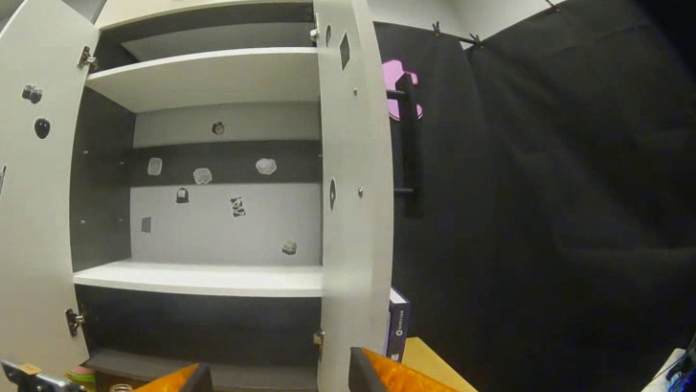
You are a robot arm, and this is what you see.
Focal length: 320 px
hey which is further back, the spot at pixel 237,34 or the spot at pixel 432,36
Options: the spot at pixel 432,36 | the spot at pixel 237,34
the spot at pixel 432,36
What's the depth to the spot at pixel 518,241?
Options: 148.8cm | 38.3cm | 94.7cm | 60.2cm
94.7cm
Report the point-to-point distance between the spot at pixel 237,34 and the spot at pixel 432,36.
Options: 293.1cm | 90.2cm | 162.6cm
90.2cm
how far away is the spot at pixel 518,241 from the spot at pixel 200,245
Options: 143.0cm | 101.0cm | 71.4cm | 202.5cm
101.0cm
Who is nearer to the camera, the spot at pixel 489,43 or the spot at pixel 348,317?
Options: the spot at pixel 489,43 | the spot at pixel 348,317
the spot at pixel 348,317
